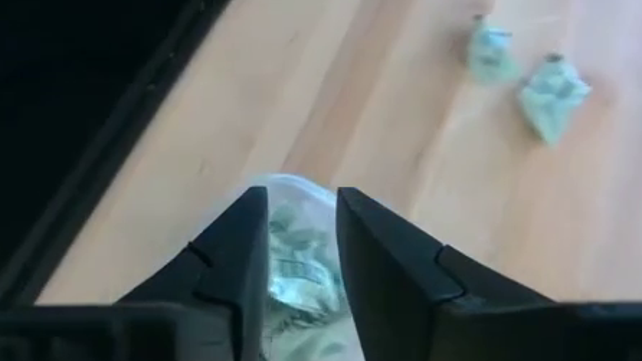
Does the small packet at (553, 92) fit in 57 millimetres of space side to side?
Yep.

